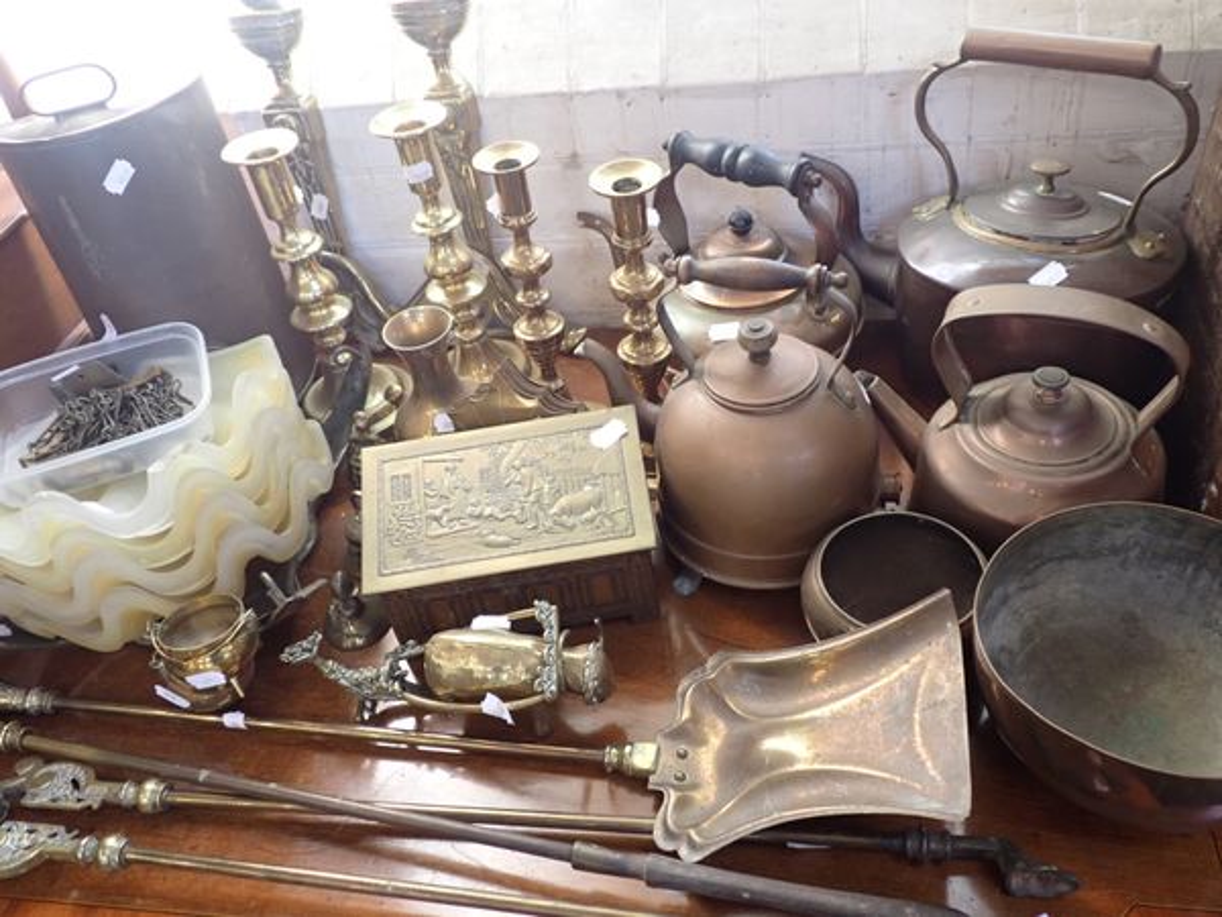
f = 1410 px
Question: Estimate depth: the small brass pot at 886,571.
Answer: 94.7 centimetres

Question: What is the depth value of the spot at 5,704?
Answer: 96.9 centimetres

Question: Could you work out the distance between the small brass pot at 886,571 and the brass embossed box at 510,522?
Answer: 25.7 centimetres

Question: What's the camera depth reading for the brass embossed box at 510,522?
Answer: 96.1 centimetres

